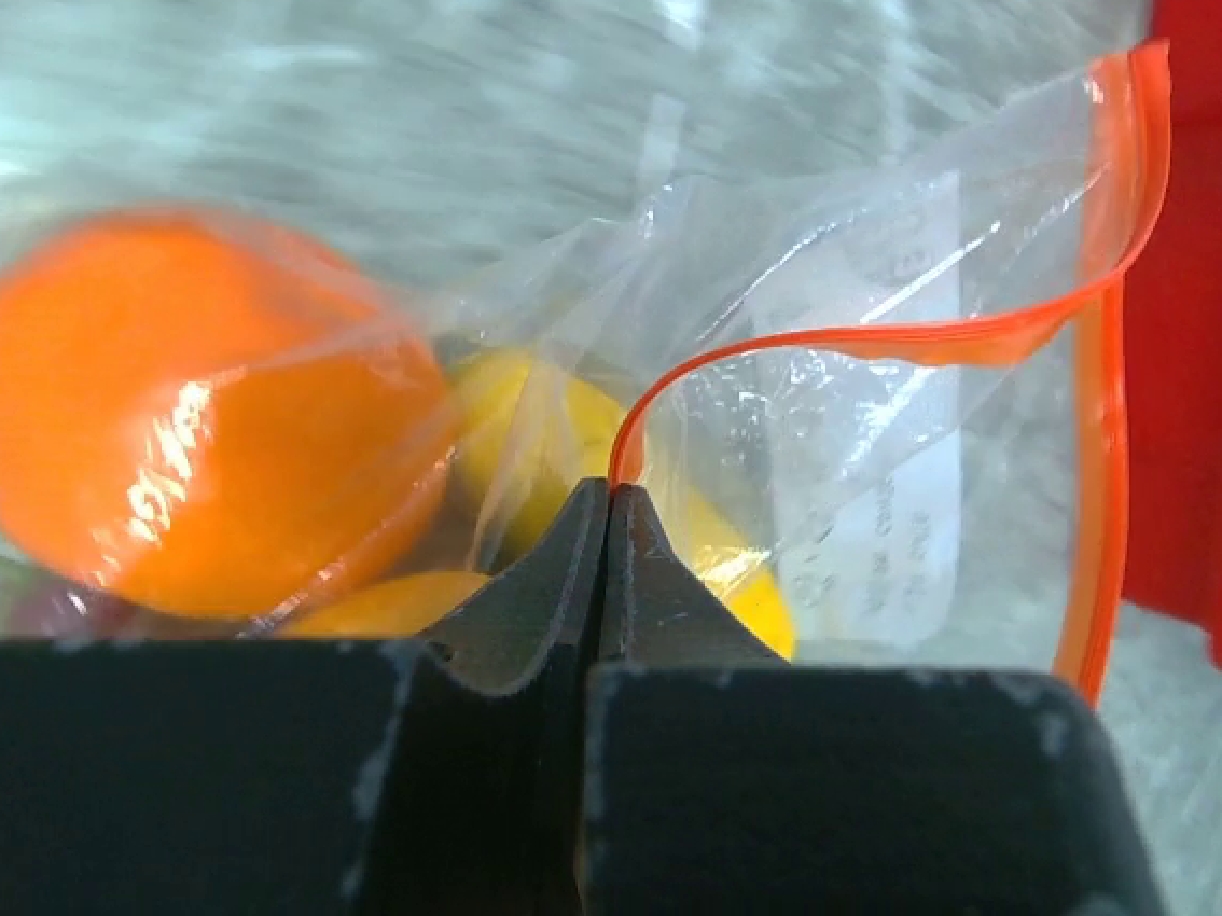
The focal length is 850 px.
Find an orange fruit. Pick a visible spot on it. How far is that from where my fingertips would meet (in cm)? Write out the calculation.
Where the fingertips would meet: pixel (616, 504), depth ≈ 14.9 cm
Orange fruit: pixel (210, 429), depth ≈ 15.8 cm
Forward = object depth − fingertip depth = 15.8 − 14.9 = 0.9 cm
Right of the fingertips ≈ -7.7 cm
Down from the fingertips ≈ -1.3 cm
Distance = √(forward² + right² + down²) = √(0.9² + (-7.7)² + (-1.3)²) = 7.9 cm
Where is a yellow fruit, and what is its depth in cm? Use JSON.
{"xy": [496, 458], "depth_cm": 19.4}
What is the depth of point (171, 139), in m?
0.185
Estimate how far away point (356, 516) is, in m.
0.177
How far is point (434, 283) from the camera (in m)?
0.219
